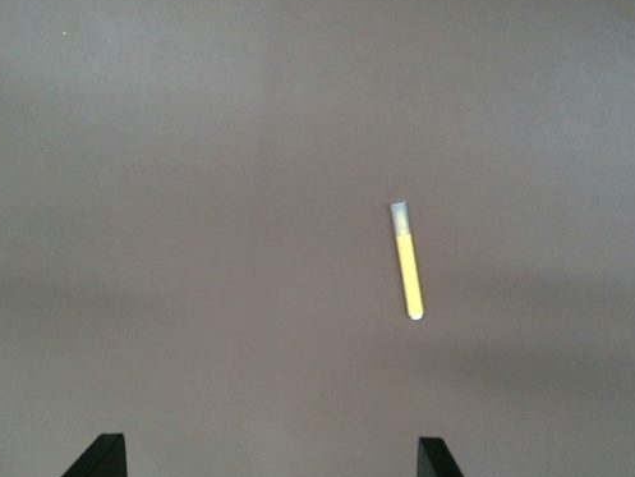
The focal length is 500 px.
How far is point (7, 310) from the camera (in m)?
0.600
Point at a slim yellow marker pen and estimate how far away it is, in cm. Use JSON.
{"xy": [406, 260], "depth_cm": 54.1}
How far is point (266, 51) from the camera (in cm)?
50.7
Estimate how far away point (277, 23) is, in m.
0.500
